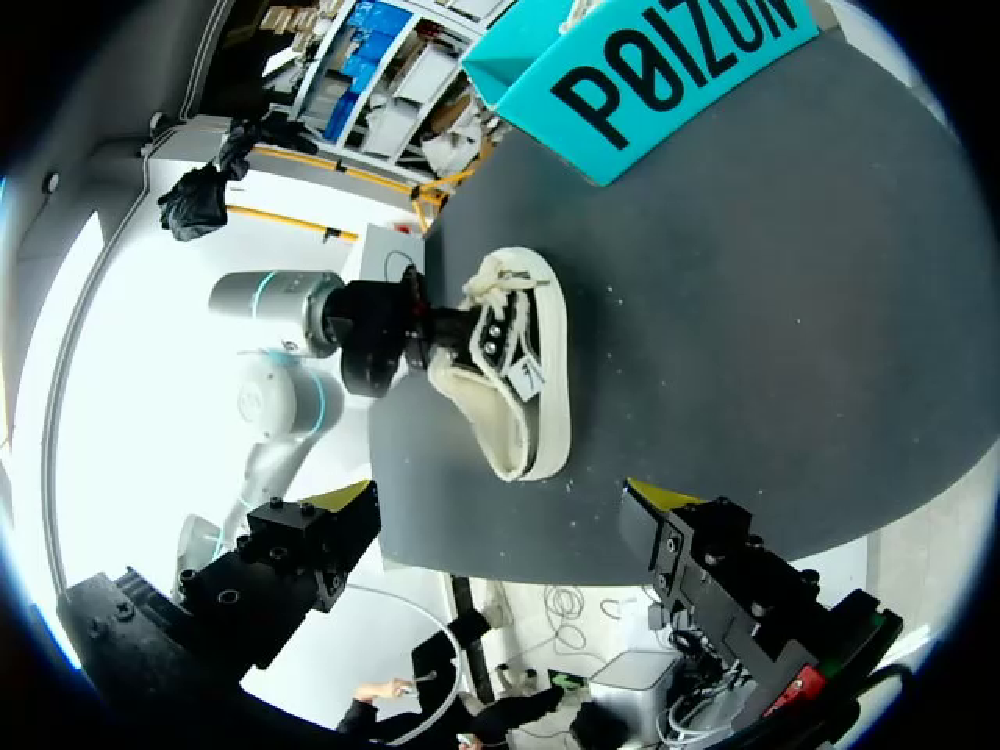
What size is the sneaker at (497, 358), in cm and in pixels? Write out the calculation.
Real size ≈ 23.9 cm
Endpoints: (493, 251), (503, 479)
Size in pixels = √((503 − 493)² + (479 − 251)²) = 228 px
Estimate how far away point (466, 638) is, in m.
1.114
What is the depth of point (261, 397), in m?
0.290
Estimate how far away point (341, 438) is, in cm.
152.3
